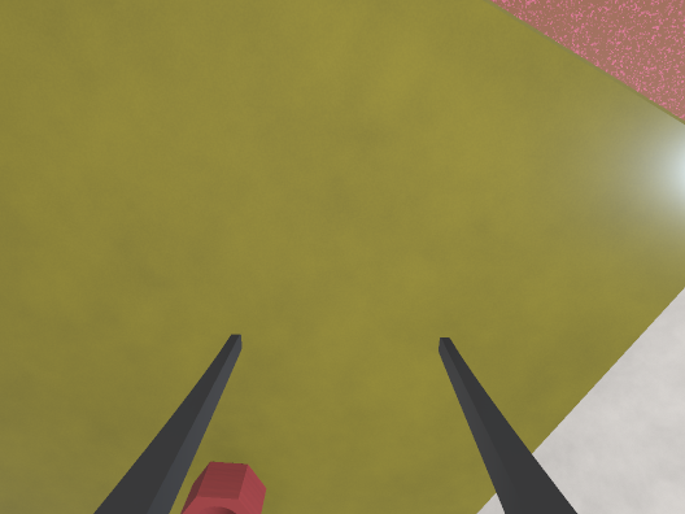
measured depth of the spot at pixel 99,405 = 184 millimeters
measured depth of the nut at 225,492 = 183 millimeters
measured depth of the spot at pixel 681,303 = 487 millimeters
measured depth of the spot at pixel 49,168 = 140 millimeters
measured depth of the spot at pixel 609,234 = 151 millimeters
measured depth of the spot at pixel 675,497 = 410 millimeters
